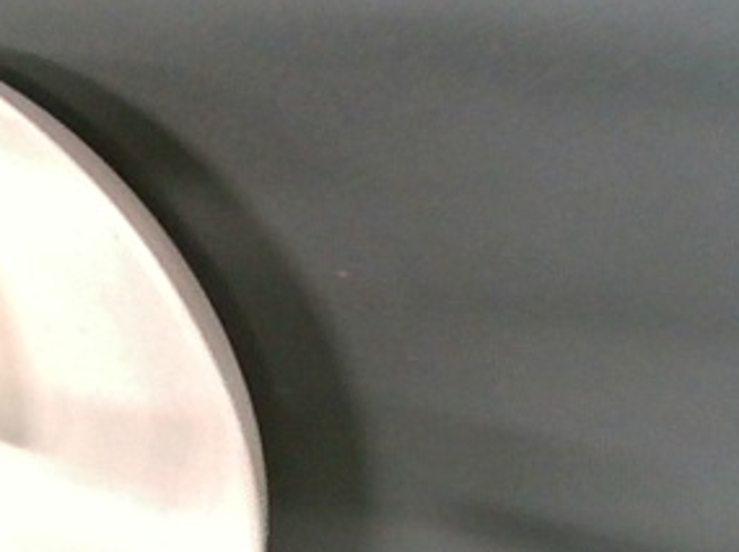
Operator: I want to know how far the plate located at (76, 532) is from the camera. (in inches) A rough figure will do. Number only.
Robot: 11
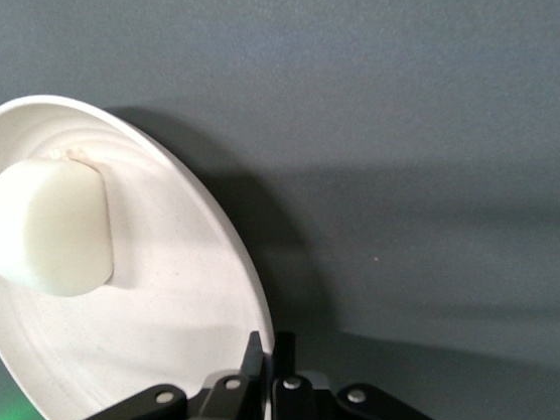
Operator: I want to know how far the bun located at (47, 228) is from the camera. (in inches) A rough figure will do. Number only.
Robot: 6
